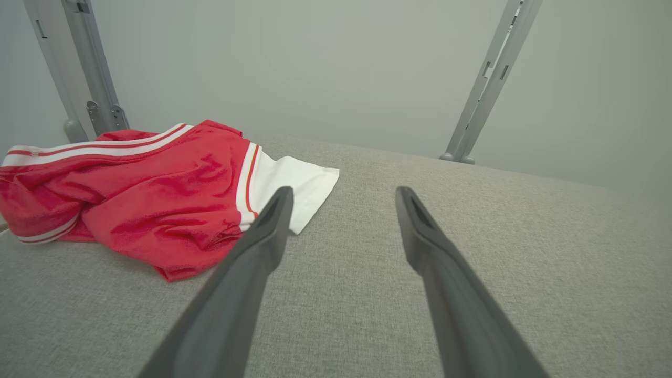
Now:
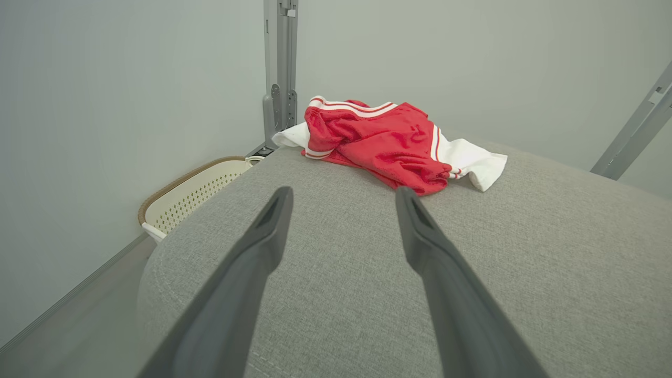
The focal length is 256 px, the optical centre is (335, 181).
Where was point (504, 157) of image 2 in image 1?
[335, 171]
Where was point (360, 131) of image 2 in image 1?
[99, 189]
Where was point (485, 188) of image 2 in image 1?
[299, 228]
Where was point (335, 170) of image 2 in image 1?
[73, 256]
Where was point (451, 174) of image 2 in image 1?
[243, 226]
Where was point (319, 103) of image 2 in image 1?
[21, 157]
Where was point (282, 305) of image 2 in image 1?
out of view
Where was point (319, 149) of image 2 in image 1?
[31, 232]
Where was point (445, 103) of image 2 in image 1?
[301, 101]
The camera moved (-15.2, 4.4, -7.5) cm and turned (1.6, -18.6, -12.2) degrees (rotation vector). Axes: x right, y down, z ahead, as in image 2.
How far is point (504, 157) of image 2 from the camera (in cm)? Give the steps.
Same point in image 1: (335, 171)
Lens distortion: small
Without the rotation = (335, 171) rotated by (-1.6, 18.6, 12.2) degrees = (422, 187)
Disparity in x = 422 - 504 = -82 px
Pixels from centre = 422 - 335 = 87 px
Depth = (focal length · move right - pixels from centre · move ahead) / disparity = (256 · (-15.2) - 87 · (-7.5)) / (-82) = (-3891.2 - (-652.5)) / (-82) = -3238.7 / (-82) = 39.5 cm
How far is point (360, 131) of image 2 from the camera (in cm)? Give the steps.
Same point in image 1: (99, 189)
Lens distortion: too large to triangulate
Depth ≈ 33.5 cm
